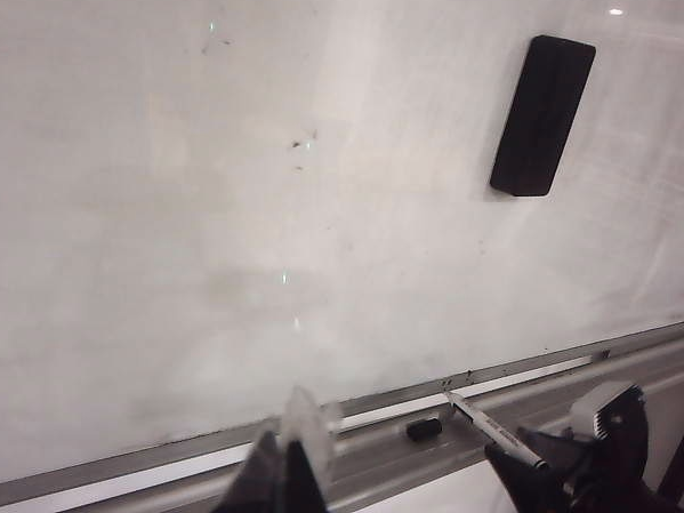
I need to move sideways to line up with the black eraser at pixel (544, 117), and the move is 176 mm to the right.
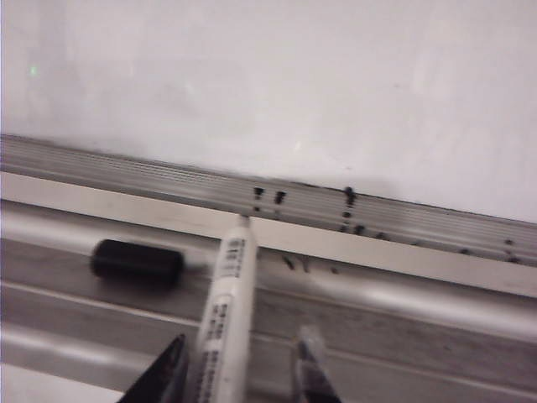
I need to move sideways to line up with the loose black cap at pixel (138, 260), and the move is 45 mm to the left.
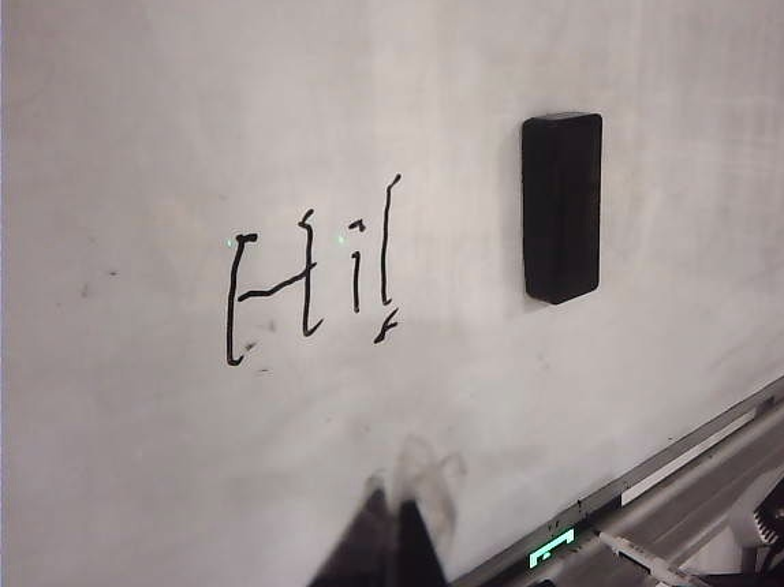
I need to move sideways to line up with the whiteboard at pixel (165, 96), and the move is 114 mm to the left.
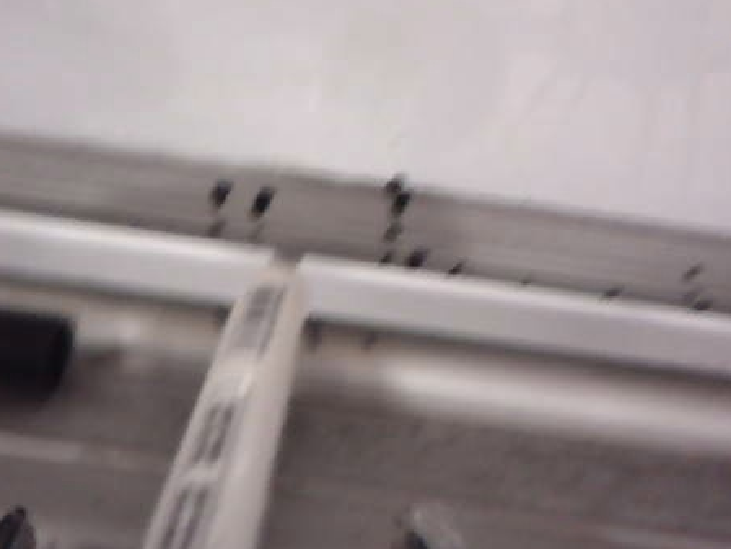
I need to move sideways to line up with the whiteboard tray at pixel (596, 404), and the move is 75 mm to the right.
